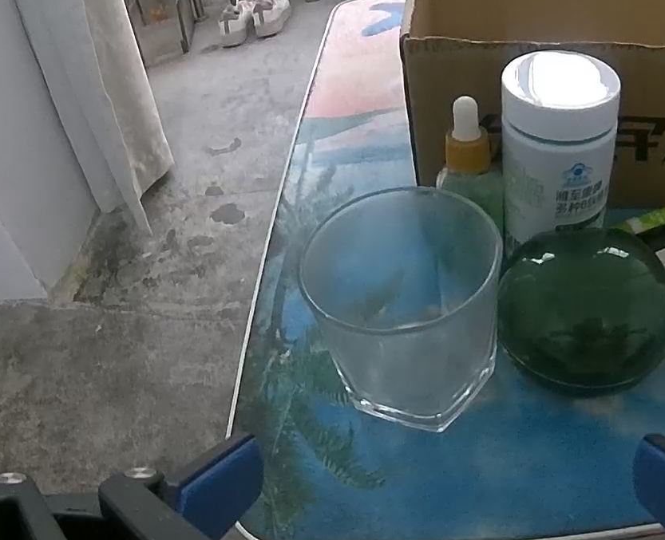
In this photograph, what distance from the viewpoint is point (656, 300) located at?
207 millimetres

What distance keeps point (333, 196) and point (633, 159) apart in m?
0.174

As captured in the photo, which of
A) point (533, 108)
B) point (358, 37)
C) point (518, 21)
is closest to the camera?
point (533, 108)

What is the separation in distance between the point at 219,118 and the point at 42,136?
0.538 meters

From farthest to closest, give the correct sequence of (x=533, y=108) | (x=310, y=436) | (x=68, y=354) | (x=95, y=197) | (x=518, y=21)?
(x=95, y=197) > (x=68, y=354) > (x=518, y=21) > (x=310, y=436) > (x=533, y=108)

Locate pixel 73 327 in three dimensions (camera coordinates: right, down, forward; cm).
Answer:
(-49.4, 10.1, 103.5)

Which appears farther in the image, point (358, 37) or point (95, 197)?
point (95, 197)

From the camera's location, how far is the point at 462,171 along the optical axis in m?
0.248

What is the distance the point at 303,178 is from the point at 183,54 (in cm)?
177.4

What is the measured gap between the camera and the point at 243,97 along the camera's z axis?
157.2 centimetres

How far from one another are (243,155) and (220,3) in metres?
1.140

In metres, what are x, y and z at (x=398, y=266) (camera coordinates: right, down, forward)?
(0.025, -0.001, 0.224)

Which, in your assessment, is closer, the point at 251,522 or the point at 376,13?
the point at 251,522

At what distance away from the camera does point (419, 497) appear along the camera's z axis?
0.216 m

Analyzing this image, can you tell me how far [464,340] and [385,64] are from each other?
1.127ft

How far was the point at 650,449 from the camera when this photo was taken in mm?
111

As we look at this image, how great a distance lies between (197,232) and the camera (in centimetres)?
116.1

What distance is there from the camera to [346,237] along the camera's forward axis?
0.726 feet

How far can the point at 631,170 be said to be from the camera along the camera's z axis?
0.280m

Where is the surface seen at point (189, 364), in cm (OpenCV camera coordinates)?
(-23.2, 14.8, 92.2)

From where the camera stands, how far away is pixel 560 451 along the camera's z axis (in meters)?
0.216

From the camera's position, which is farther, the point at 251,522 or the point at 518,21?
the point at 518,21

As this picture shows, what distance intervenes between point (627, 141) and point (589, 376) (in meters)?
0.133
